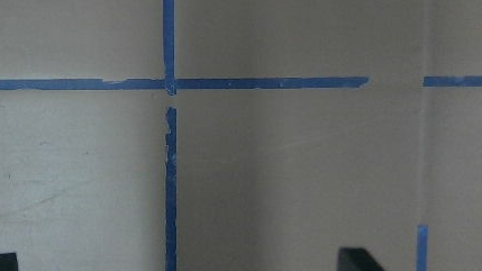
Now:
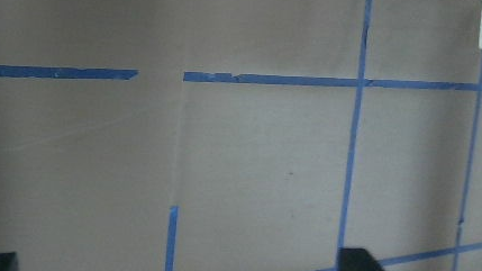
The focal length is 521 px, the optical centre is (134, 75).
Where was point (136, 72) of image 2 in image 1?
[367, 79]
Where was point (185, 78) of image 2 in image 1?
[426, 83]
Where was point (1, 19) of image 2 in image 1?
[226, 35]
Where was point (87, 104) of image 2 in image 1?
[315, 112]
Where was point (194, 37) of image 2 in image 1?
[435, 36]
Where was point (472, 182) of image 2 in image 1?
out of view
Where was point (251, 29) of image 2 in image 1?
out of view
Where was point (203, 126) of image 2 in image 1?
[453, 135]
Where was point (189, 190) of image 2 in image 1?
[440, 206]
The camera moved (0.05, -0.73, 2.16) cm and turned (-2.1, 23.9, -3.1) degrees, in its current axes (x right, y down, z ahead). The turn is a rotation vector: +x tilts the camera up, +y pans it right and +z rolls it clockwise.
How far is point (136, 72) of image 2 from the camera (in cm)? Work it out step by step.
In image 1: (367, 79)
Lens distortion: small
With the camera's turn undone = (367, 79) rotated by (2.1, -23.9, 3.1) degrees = (136, 66)
Shift in y = 66 - 72 = -6 px, too small to triangulate
Estimated depth ≈ 51.2 cm
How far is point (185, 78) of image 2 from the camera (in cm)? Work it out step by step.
In image 1: (426, 83)
Lens distortion: small
With the camera's turn undone = (426, 83) rotated by (2.1, -23.9, 3.1) degrees = (183, 72)
Shift in y = 72 - 78 = -6 px, too small to triangulate
Estimated depth ≈ 53.7 cm
